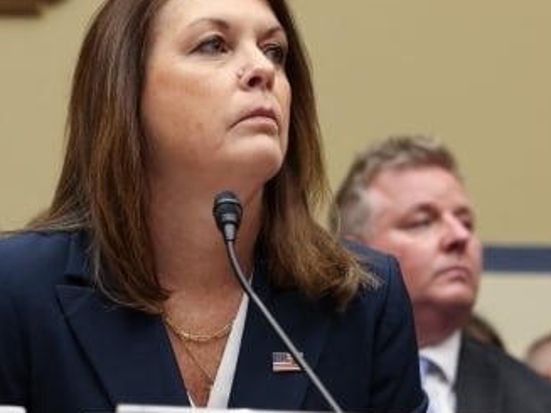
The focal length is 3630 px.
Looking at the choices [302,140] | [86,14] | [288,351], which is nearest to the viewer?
[288,351]

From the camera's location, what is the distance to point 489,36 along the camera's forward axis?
12961mm

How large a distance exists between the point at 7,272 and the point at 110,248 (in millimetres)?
170

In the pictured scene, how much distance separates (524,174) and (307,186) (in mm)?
6957

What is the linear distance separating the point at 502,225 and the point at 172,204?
7.18m

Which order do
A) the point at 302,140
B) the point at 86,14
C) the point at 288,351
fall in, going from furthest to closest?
the point at 86,14, the point at 302,140, the point at 288,351

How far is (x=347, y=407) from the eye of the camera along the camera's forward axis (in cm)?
564

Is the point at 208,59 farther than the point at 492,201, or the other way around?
the point at 492,201

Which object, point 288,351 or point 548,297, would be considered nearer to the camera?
point 288,351

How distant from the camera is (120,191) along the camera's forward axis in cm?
567

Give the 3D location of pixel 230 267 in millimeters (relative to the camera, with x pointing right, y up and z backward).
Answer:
(-71, -95, -5699)

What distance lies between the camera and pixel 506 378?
30.5ft

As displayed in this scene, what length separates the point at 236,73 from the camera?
5.52 metres

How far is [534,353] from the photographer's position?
39.8ft

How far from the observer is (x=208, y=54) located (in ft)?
18.5

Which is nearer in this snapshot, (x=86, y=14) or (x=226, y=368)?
(x=226, y=368)

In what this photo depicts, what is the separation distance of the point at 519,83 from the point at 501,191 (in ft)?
1.32

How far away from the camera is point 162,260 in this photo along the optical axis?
5.74 metres

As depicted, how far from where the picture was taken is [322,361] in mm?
5572

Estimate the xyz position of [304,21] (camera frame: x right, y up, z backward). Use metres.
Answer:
(0.10, 0.66, -12.84)

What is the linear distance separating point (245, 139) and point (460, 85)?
295 inches

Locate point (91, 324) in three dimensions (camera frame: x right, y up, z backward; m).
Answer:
(-0.28, -0.18, -5.46)

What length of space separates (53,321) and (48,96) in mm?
7251
